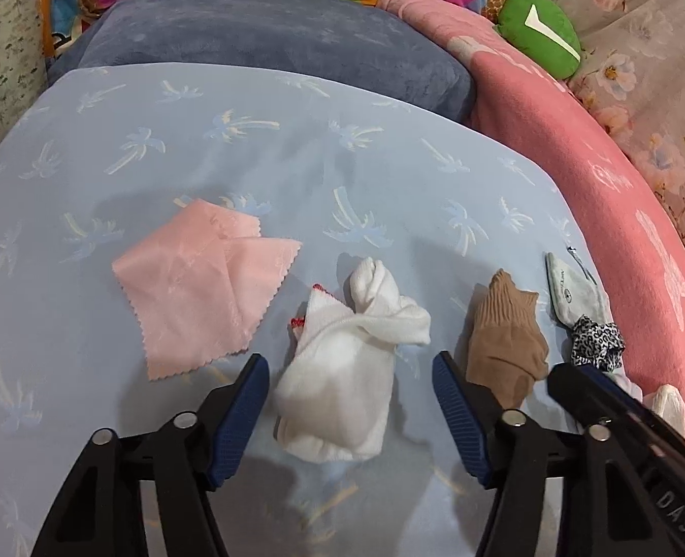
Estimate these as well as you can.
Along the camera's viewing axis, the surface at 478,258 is 0.214 metres out.
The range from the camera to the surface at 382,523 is 0.115 metres.
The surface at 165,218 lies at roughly 0.157 metres from the camera.
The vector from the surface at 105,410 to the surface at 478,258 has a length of 0.247 metres.
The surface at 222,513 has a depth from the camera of 0.099 metres.
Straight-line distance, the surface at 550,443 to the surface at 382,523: 0.098 metres.
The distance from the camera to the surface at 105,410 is 0.102 metres.
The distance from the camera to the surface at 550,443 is 0.060 metres.
